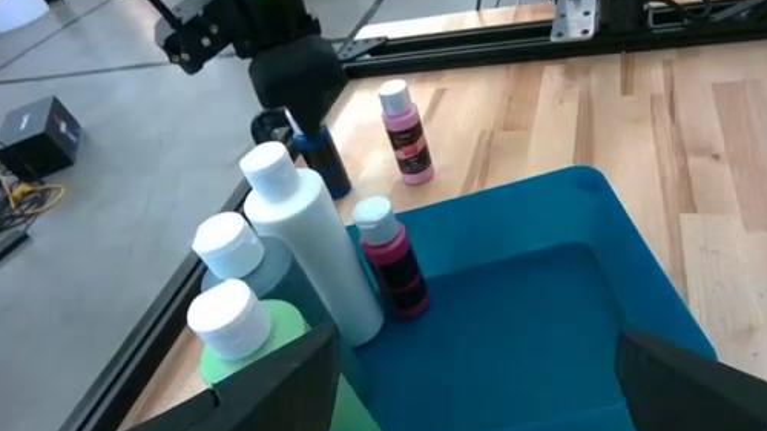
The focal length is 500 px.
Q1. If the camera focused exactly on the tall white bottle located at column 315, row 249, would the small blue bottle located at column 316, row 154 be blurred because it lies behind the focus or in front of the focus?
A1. behind the focus

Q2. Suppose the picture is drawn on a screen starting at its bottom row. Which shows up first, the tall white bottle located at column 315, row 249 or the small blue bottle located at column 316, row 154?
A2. the tall white bottle

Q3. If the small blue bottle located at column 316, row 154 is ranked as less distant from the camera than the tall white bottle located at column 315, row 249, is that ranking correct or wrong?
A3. wrong

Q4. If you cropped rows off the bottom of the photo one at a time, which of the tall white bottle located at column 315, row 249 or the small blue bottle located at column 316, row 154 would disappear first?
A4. the tall white bottle

